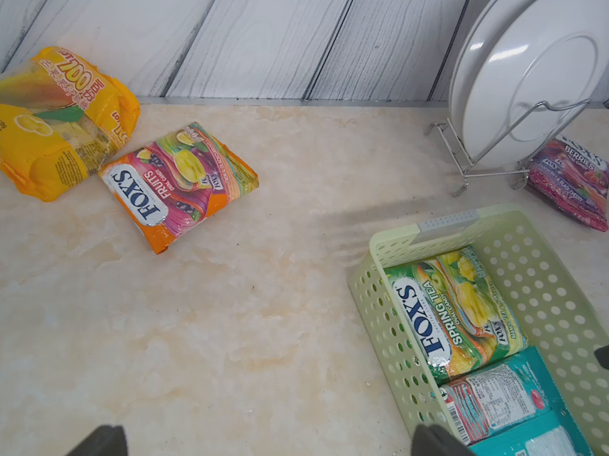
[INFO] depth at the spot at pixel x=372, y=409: 32.3 cm
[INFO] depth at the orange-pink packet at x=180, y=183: 36.7 cm
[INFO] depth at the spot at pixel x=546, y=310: 36.7 cm
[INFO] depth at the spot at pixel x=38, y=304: 27.8 cm
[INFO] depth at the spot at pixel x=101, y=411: 25.1 cm
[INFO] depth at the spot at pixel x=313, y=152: 48.0 cm
